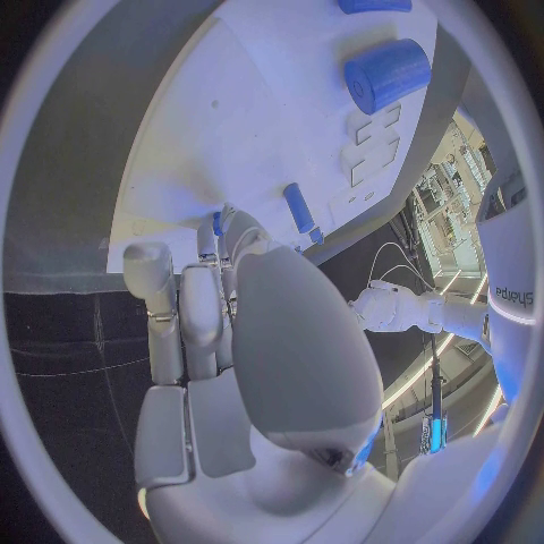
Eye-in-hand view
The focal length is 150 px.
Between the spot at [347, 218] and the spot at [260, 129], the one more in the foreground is the spot at [260, 129].
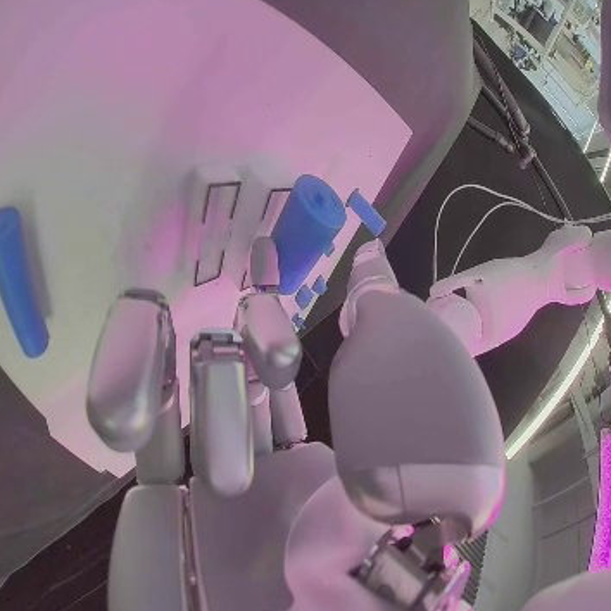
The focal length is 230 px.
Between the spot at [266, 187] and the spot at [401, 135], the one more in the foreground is the spot at [266, 187].
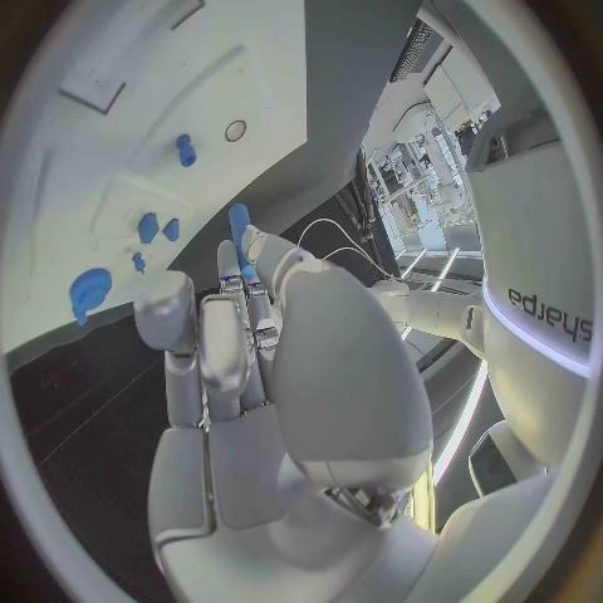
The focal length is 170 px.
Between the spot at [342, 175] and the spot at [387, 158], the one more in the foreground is the spot at [342, 175].
